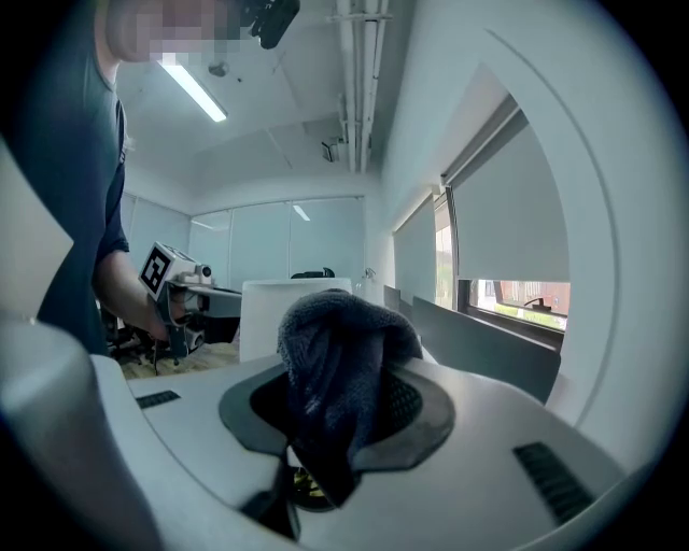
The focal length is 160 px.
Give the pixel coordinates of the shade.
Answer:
(508,205)

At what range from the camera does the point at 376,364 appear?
0.084 meters

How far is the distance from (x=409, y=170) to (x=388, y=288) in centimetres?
115.1

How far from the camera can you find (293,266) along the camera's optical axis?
2557mm

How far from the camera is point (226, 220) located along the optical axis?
2.649 metres

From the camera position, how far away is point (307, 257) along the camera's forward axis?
2.548 meters

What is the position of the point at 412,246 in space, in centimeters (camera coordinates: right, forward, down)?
(68.2, 152.1, -25.6)

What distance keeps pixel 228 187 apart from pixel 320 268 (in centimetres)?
248.2

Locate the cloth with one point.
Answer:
(338, 377)

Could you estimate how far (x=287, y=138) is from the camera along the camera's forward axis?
2.489m

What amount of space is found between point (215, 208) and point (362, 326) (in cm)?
383.2

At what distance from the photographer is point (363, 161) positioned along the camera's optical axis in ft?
7.396

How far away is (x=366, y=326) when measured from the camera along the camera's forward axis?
8.7 cm

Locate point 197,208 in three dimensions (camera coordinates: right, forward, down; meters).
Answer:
(-3.114, 2.650, -1.384)

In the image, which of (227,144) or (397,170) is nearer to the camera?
(397,170)

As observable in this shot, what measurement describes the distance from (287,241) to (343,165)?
5.344 feet

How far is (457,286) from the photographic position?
86.9cm

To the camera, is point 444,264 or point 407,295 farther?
point 407,295

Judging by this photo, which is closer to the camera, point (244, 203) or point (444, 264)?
point (444, 264)
